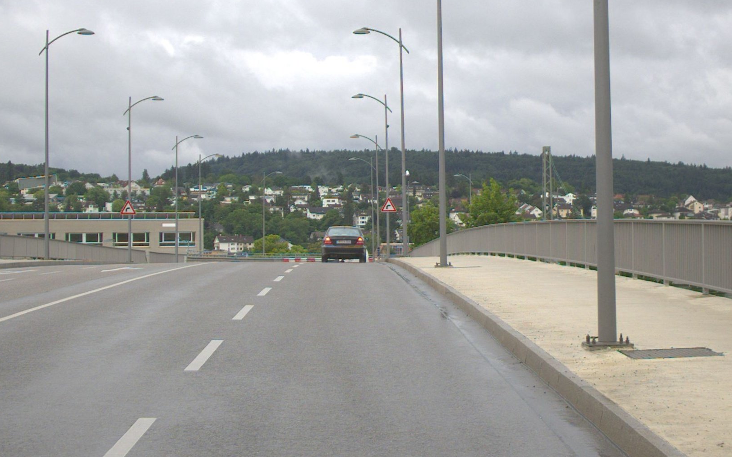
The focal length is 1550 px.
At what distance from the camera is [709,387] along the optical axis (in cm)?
971

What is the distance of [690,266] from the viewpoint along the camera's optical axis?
2188 centimetres

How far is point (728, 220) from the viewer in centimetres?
1958

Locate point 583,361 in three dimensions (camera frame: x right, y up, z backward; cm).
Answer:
(162, -98, -1152)

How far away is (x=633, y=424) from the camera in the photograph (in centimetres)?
922

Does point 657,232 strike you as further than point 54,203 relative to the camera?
No

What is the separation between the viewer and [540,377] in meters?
11.6

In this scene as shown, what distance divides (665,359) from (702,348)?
1.24 metres

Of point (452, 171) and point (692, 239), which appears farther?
point (452, 171)

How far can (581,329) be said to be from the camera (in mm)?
14883

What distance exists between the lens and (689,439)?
7.62 meters

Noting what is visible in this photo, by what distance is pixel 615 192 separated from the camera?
13.7m

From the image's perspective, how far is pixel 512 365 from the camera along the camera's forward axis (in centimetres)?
1291

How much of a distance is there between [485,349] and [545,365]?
215cm

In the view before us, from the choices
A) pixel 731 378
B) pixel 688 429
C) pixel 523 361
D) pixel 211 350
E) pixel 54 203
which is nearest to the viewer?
pixel 688 429

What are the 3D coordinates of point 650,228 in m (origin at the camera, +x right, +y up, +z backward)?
(4.57, 0.01, -24.89)

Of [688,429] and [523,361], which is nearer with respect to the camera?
[688,429]

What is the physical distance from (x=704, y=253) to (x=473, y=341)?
20.6ft

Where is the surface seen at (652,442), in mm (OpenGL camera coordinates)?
(1535, -1136, -8283)

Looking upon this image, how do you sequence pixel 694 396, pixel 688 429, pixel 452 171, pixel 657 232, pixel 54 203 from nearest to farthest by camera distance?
1. pixel 688 429
2. pixel 694 396
3. pixel 657 232
4. pixel 452 171
5. pixel 54 203

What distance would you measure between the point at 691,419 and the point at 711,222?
12.7 meters

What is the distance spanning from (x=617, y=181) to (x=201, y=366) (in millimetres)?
4040

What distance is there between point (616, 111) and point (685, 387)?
14.6 feet
